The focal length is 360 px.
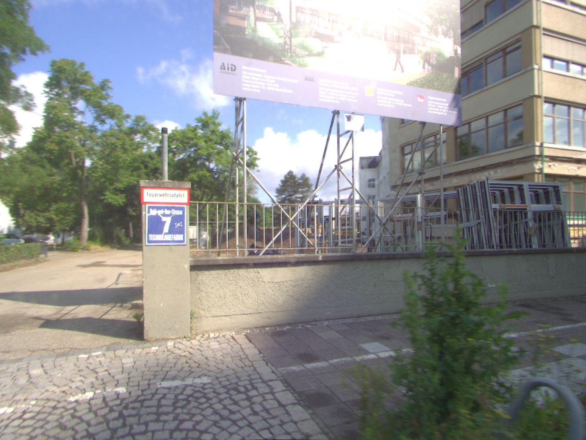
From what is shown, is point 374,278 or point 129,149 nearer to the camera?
point 374,278

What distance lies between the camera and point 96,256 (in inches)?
956

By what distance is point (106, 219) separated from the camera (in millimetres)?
37985

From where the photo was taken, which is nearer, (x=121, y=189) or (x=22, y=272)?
(x=22, y=272)

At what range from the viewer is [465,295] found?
6708mm

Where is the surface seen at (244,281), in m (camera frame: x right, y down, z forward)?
(-0.71, 0.86, 5.21)

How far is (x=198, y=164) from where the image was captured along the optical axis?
3025cm

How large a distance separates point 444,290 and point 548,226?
17.2 ft

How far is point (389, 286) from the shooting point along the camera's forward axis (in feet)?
20.1

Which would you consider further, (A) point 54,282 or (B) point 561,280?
(A) point 54,282

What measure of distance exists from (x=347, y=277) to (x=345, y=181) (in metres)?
1.70

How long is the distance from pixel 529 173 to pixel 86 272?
2323cm

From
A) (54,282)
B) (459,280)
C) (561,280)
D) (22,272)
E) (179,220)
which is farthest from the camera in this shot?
(22,272)

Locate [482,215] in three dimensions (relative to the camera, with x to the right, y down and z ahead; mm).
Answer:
(4441, -98, 8587)

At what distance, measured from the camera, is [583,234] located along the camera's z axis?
22.1 m

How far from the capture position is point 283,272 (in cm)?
544

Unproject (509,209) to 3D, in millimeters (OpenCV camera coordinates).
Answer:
(5480, -260, 9316)

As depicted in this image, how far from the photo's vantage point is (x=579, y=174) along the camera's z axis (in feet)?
72.5

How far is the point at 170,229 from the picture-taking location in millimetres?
4788

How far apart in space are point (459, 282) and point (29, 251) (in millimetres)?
20665

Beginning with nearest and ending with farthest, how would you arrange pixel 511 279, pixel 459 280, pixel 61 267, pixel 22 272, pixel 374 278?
1. pixel 374 278
2. pixel 459 280
3. pixel 511 279
4. pixel 22 272
5. pixel 61 267

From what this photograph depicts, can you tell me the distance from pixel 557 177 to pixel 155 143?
2377 centimetres

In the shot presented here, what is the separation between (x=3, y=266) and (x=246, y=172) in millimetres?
20142
